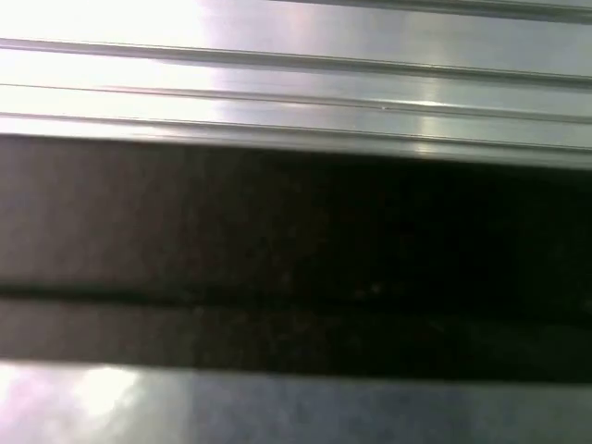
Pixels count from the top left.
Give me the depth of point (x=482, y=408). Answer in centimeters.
approximately 16.9 cm
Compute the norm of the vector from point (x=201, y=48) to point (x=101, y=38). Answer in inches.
approximately 2.1 in
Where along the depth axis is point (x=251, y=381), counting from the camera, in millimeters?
approximately 168 mm
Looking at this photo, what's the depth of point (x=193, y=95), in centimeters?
approximately 19.6 cm
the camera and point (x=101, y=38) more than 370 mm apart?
no
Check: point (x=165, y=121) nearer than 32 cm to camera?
yes
